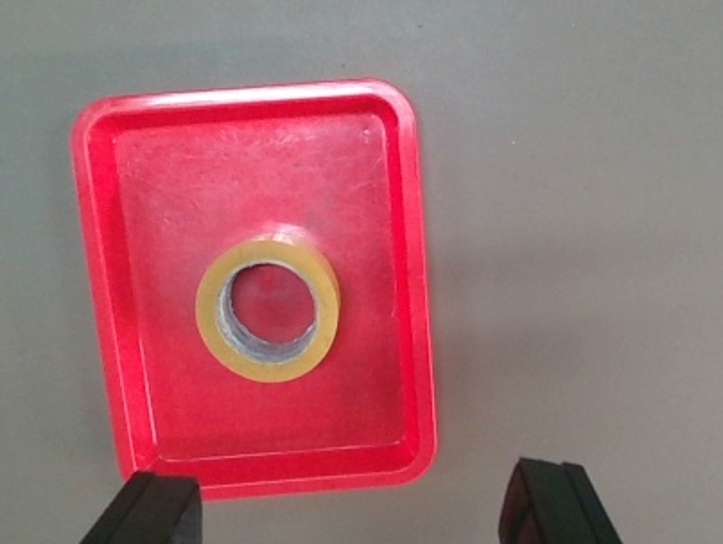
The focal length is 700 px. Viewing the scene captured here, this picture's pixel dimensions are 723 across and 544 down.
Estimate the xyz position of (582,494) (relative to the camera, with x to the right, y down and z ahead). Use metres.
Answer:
(0.069, 0.070, 0.215)

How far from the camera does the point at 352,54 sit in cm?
55.0

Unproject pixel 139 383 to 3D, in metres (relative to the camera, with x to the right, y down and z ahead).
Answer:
(-0.187, 0.094, 0.597)

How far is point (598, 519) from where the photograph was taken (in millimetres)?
202

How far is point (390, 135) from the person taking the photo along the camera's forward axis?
0.554 m

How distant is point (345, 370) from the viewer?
601 mm

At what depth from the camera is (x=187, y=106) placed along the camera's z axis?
0.542 meters

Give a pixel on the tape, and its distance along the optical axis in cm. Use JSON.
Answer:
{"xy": [210, 309], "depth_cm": 54.2}

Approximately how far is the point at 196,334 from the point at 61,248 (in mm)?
130

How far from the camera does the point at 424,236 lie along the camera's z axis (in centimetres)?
57.7

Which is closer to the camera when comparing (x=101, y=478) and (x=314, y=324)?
(x=314, y=324)

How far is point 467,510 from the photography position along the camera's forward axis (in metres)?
0.624

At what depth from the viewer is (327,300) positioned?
21.32 inches

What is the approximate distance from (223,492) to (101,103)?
13.03 inches

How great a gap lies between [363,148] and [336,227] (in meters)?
0.068

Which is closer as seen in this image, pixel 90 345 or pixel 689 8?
pixel 689 8

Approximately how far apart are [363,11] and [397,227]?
172 millimetres

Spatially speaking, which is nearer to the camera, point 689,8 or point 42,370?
point 689,8
